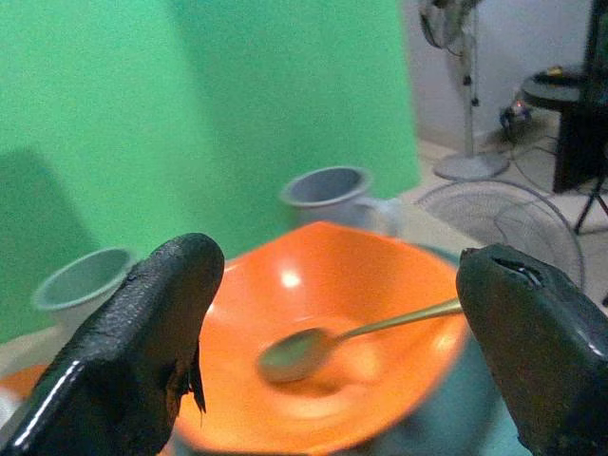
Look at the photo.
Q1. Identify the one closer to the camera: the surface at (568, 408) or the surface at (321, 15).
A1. The surface at (568, 408).

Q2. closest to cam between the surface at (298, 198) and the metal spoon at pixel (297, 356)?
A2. The metal spoon at pixel (297, 356).

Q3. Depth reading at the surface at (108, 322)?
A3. Around 6.2 cm.

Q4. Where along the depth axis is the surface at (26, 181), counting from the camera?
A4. Around 36.4 cm.

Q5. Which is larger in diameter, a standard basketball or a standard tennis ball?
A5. A standard basketball is larger in diameter than a standard tennis ball.

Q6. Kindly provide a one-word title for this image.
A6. Tableware

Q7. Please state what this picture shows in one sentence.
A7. The picture shows two dark gripper fingers positioned around an orange bowl that contains a spoon, with cups and a green panel behind it.

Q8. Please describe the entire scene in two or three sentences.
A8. An orange bowl with a spoon resting in it sits between two dark gripper fingers, and two cups stand nearby in front of a large green panel. In the background to the right, a pedestal fan stands on a tiled floor near a dark stool-like object. A round wire grille is also visible behind the bowl on the right.

